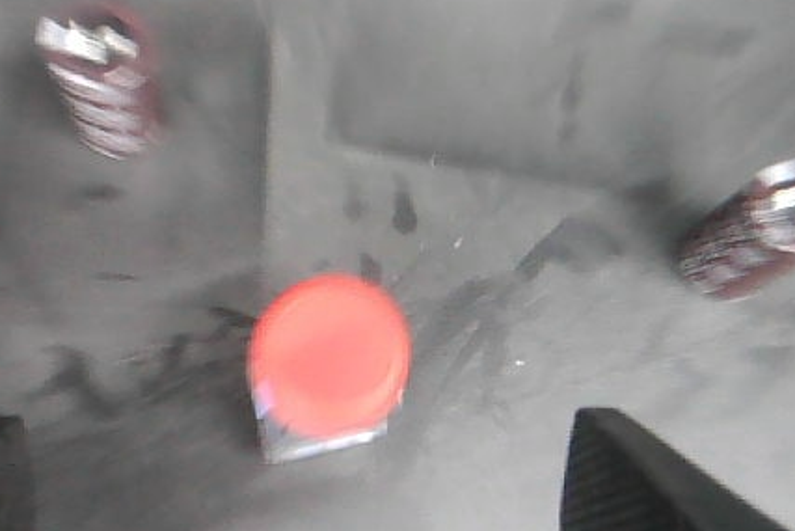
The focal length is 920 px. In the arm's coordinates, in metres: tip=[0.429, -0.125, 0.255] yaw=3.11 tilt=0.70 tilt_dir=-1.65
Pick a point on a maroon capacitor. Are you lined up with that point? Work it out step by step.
Maroon capacitor: pixel (788, 218)
Spot straight below the gripper: (270, 517)
Offset right in the picture ≈ 0.147 m
Offset up in the picture ≈ 0.083 m
Picture right, in the arm's axes = (cos(yaw), sin(yaw)) = (cos(3.11), sin(3.11)) = (-1.000, 0.032)
Picture up, in the arm's axes = (-sin(yaw), cos(yaw)) = (-0.032, -1.000)
Move = offset right × picture right + offset up × picture up = 0.147 × (-1.000, 0.032) + 0.083 × (-0.032, -1.000) = (-0.150, -0.078) m
Goal = tip + move = (0.429, -0.125) + (-0.150, -0.078) = (0.279, -0.203) m
Length of the move = √((-0.150)² + (-0.078)²) = 0.169 m
Lined up (within 0.02 m)? 0.169 ≥ 0.02, so no
